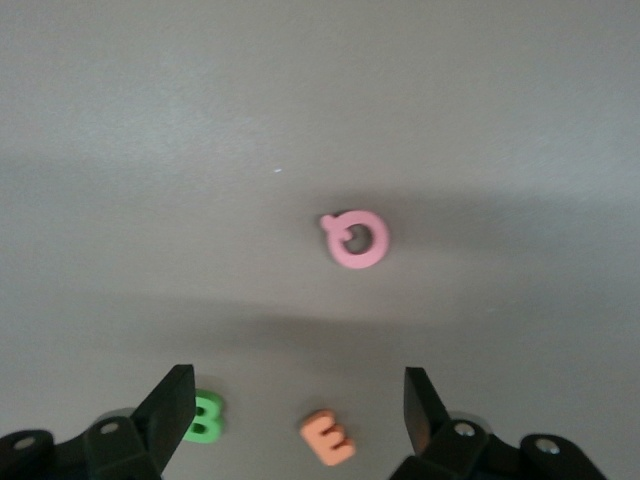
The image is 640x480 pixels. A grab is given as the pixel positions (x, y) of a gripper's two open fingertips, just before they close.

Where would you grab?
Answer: [[314, 255], [402, 220]]

